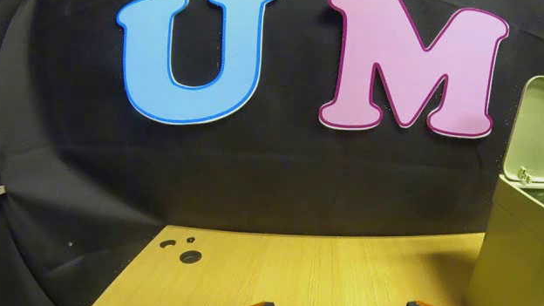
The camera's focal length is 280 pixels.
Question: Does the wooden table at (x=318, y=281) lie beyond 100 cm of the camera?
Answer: No

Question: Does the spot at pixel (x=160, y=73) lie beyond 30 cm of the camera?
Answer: Yes

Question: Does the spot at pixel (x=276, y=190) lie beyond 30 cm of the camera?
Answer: Yes

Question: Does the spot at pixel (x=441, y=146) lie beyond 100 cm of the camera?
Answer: No

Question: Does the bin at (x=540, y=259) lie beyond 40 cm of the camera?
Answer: No

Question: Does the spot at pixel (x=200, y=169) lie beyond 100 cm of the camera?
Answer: No

